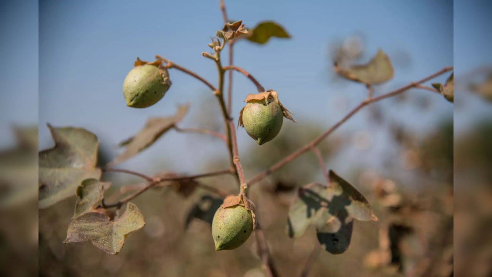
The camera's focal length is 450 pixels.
The real-world width of the green leaf at (329, 212) is close to 6.4 cm.
Tip to tip, the thin twig at (340, 122) measures about 19.3 cm.
For the wilted brown leaf at (104, 229) versus the cotton leaf at (67, 164), closer to the camera is the wilted brown leaf.
